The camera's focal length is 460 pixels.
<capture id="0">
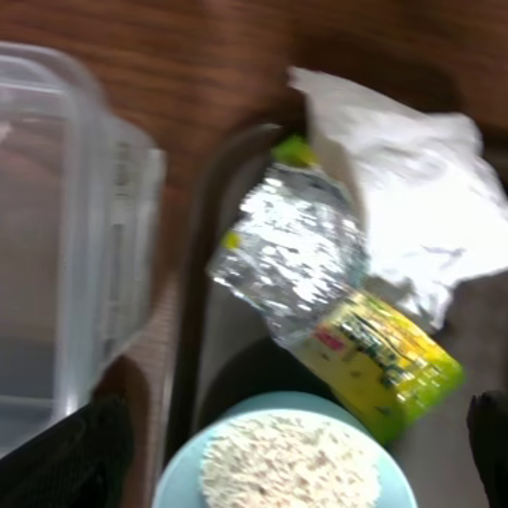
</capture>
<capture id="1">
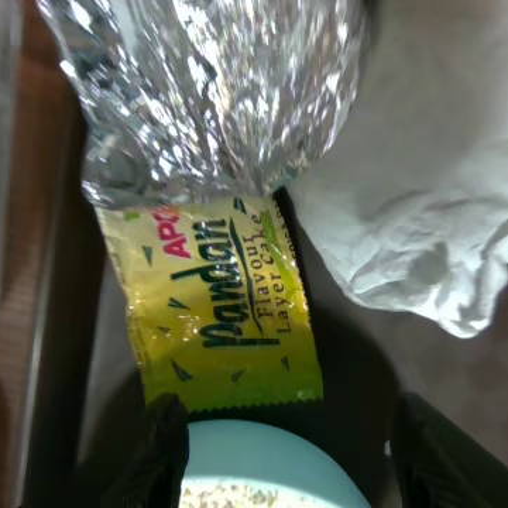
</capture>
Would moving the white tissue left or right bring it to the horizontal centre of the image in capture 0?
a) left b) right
a)

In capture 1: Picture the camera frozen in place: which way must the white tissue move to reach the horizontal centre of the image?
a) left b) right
a)

